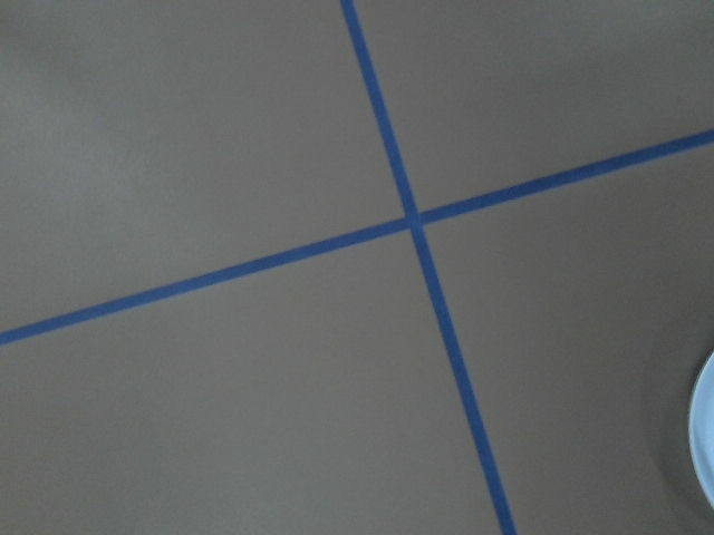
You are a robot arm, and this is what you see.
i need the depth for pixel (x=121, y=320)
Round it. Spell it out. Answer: Forty-one centimetres.
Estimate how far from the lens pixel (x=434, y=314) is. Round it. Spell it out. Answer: Thirty-eight centimetres.
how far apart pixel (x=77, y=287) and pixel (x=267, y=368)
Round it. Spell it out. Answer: Seventeen centimetres.
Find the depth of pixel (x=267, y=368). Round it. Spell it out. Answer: Thirty-nine centimetres.
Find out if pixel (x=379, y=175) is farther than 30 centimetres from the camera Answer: Yes.
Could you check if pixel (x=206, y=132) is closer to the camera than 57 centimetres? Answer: Yes.
